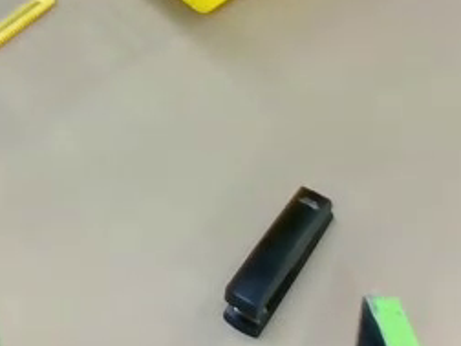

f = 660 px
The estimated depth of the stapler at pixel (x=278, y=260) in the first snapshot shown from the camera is 18.5 in.
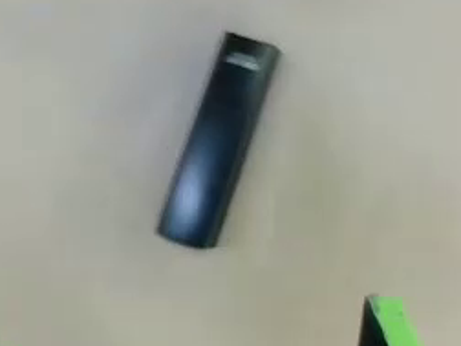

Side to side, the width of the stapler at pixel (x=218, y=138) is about 1.2 in.
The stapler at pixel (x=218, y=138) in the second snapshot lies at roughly 13.0 in from the camera.
